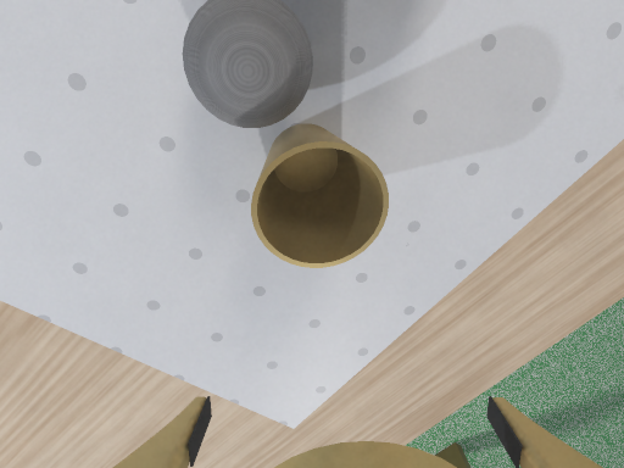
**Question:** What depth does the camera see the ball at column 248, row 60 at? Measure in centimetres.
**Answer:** 18.0 centimetres

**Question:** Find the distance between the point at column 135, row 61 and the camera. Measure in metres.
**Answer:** 0.234 metres

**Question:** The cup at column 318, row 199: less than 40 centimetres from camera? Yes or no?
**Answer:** yes

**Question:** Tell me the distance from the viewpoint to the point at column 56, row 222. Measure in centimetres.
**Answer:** 27.6 centimetres

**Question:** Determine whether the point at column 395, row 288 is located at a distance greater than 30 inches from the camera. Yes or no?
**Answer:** no

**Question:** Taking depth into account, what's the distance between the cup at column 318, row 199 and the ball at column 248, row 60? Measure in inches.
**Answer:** 4.4 inches

